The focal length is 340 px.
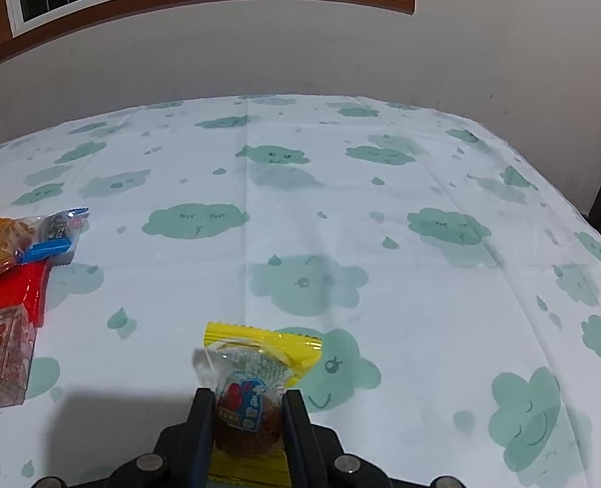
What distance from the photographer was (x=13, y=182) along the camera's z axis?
29.4 centimetres

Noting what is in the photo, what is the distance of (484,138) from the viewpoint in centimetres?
44.5

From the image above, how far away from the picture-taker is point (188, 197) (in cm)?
24.7

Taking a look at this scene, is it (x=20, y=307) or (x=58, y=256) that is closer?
(x=20, y=307)

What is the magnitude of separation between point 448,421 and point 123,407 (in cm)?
14.3

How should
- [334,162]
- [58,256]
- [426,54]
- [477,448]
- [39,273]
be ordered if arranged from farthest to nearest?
[426,54]
[334,162]
[58,256]
[39,273]
[477,448]

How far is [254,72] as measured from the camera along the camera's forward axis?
1.05 meters

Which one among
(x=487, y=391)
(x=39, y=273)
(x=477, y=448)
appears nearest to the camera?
(x=477, y=448)

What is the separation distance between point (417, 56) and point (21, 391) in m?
1.35

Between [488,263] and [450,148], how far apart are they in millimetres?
220

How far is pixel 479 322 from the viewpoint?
170mm

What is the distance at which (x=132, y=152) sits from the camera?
0.32m

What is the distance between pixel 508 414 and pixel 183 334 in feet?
0.55

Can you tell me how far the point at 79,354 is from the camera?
0.13m

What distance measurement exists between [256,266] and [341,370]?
0.08 metres

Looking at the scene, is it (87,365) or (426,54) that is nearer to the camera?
(87,365)

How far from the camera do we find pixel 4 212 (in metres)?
0.24

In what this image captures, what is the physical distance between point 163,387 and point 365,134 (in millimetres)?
343

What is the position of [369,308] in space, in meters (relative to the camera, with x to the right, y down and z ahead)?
(0.036, 0.032, 0.172)

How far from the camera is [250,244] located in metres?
0.20

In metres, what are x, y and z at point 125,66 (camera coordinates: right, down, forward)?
(-0.558, -0.652, 0.944)

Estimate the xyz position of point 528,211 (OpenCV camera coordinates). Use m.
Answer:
(0.231, -0.044, 0.285)

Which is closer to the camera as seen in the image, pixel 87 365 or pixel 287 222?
pixel 87 365
